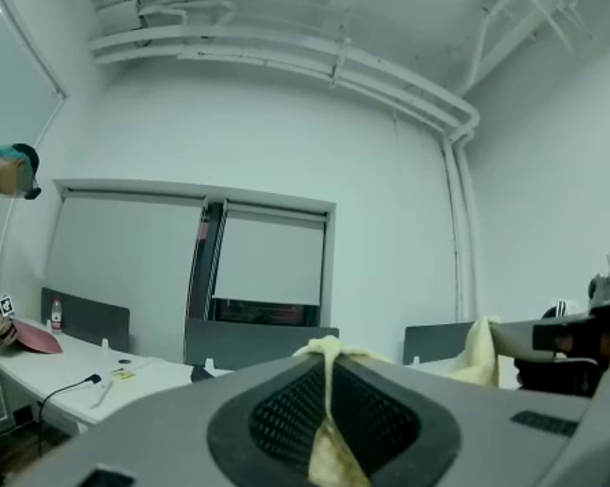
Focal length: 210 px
<question>Is it more than 2.3 ft from the camera to point [167, 230]? Reply YES or NO.</question>
<answer>YES</answer>
<question>Between point [203, 185] and point [167, 230], how far is it?</question>
<answer>~1.2 ft</answer>
<question>the depth at point [339, 71]?</question>
<answer>Depth: 4.2 ft.</answer>
<question>What is the Euclidean distance between point [334, 174] and point [339, 71]?</question>
<answer>The distance is about 2.6 ft.</answer>
<question>How far would I have to move to get from point [138, 271] to point [294, 272] in a straight line?</question>
<answer>My estimate is 3.3 ft.</answer>
